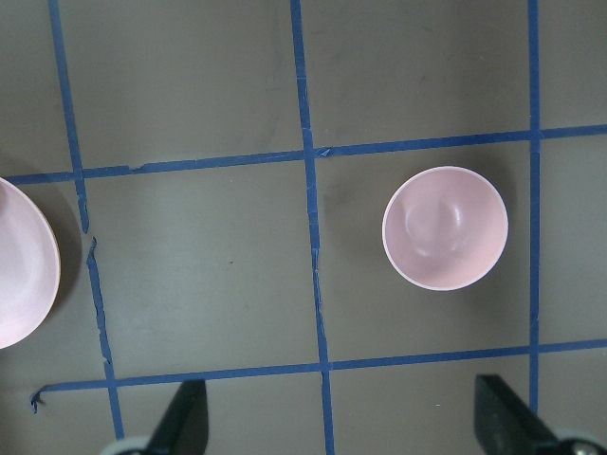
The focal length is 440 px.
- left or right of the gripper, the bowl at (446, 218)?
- Right.
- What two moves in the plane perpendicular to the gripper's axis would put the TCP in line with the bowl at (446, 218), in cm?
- Right 13.4 cm / up 3.7 cm.
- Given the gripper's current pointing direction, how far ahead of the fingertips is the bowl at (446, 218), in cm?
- About 31.2 cm.
